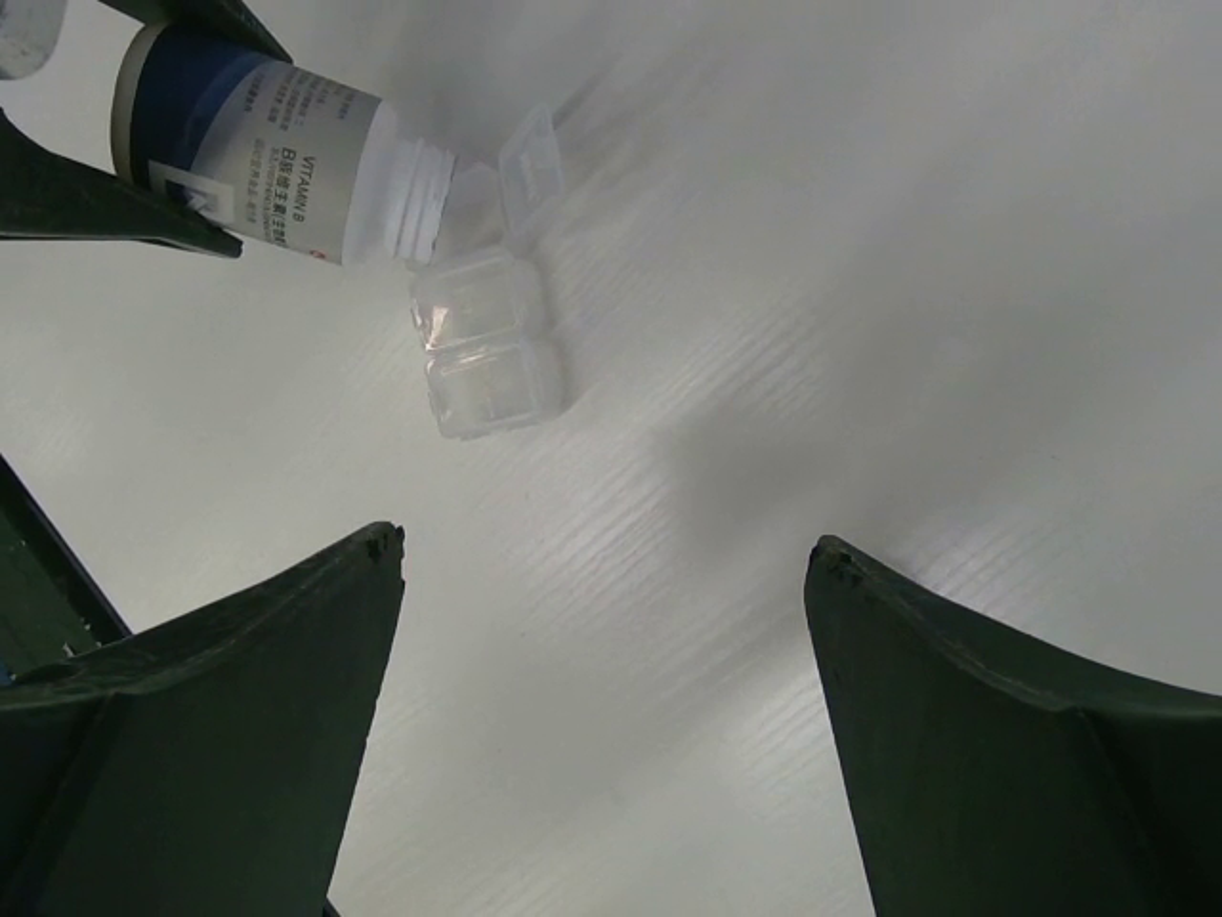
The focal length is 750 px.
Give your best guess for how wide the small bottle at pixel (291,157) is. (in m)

About 0.048m across.

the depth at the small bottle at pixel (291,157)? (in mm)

Roughly 196mm from the viewpoint.

